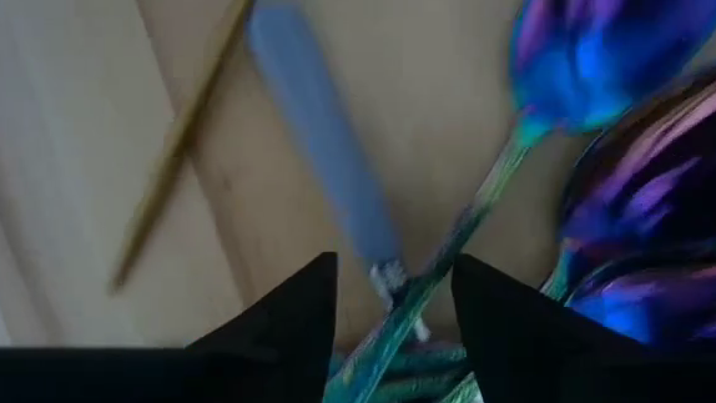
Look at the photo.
### What is the distance between the camera and the thin iridescent spoon handles seen at 388,331? No need to be exact. Reply in plain English.
Roughly 12 centimetres.

### From where this photo was taken, how far away is point 28,240? No need to be exact. Reply in plain English.
Close to 15 centimetres.

### Work out how far point 23,18 is from the camera's viewpoint. No need to be exact. Reply in plain English.
The depth is 14 centimetres.

